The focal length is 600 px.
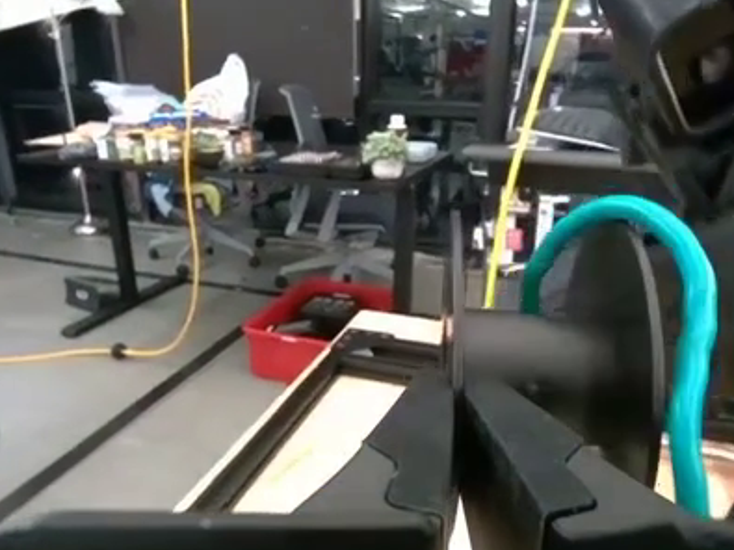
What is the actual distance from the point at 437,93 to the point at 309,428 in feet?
10.44

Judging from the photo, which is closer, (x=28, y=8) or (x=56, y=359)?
(x=56, y=359)

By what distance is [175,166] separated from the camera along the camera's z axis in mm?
2117

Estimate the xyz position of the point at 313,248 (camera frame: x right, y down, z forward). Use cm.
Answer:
(-31.0, -15.5, 351.1)

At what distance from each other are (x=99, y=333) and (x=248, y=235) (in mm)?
1203

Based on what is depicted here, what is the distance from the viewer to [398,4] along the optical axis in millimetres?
3398

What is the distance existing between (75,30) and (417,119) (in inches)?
86.14

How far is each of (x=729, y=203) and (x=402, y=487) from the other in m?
0.15

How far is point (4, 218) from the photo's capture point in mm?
4375

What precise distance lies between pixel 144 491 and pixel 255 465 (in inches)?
52.46

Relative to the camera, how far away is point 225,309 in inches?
113.97

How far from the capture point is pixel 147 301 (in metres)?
2.97

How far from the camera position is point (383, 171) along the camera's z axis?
1.92 metres

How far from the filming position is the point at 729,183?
0.547 feet

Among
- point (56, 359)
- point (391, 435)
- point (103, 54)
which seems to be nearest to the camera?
point (391, 435)

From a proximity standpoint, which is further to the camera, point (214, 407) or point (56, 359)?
point (56, 359)

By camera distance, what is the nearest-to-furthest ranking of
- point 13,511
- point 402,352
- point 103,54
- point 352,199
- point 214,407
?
point 402,352 < point 13,511 < point 214,407 < point 352,199 < point 103,54

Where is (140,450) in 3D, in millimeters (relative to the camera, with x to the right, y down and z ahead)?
(-694, 539, 1840)

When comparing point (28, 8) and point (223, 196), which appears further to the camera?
point (28, 8)

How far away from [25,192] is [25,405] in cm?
282.6

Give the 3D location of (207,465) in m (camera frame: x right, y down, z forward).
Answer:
(-0.471, 0.563, 1.768)

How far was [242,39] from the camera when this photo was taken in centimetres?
343.5

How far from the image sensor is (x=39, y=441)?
188.5cm
